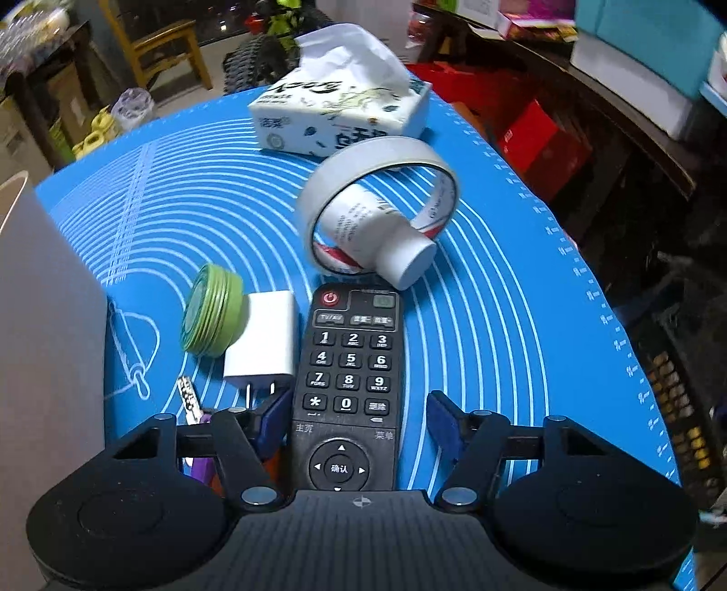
<question>Need the farther of the point at (395, 348) and the point at (165, 298) from the camera. Tell me briefly.</question>
<answer>The point at (165, 298) lies farther out.</answer>
<question>Of the remote at (350, 378) and the point at (281, 288), which is a longer way from the camera? Tell me briefly.</question>
<answer>That would be the point at (281, 288).</answer>
<question>Let me know whether the point at (218, 90) is farther from the camera than 3 m. (yes/no)</question>
<answer>no</answer>
<question>The point at (410, 331) and the point at (405, 437): which is further from the camera? Tell me briefly.</question>
<answer>The point at (410, 331), it's more distant.</answer>
<question>Tell me the distance between the camera and the point at (610, 436). Answer in meters. Tell me briefly.</question>
<answer>It's about 0.151 m away.</answer>
<question>What's the as-the-crow-flies distance from the point at (410, 331) to the remote at (350, 378)? Answer in meters. Tell me briefly.</question>
<answer>Best guess: 0.050 m.</answer>
<question>Could you work out the distance between the point at (610, 436) and the point at (281, 288)? Answer in meters. Tell me briefly.</question>
<answer>Around 0.218 m.</answer>
<question>Roughly how far is the point at (395, 348) from the point at (405, 437) in the actual scene? Answer in meters. Tell me briefly.</question>
<answer>Close to 0.044 m.</answer>
